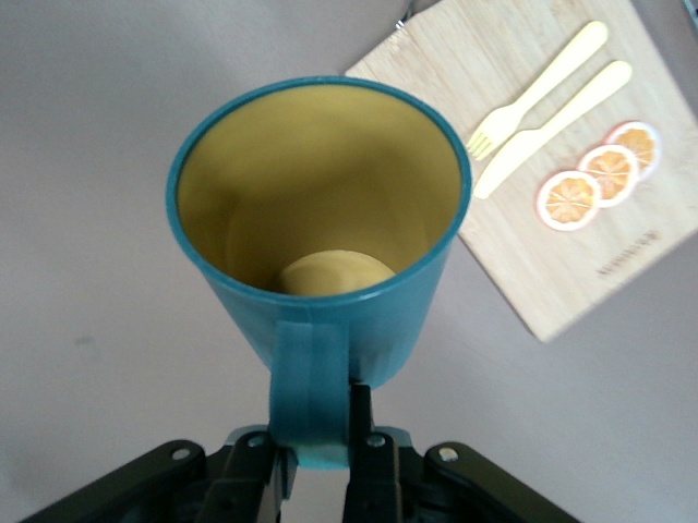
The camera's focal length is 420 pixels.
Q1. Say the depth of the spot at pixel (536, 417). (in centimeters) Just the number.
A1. 47.3

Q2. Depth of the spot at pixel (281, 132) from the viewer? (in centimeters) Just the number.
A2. 13.7

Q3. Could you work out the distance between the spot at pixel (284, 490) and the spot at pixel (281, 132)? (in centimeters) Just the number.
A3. 11.1

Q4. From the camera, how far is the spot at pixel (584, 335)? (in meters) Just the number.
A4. 0.454

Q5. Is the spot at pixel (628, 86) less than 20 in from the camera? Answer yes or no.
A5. yes

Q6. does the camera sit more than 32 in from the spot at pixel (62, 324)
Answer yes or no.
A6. no

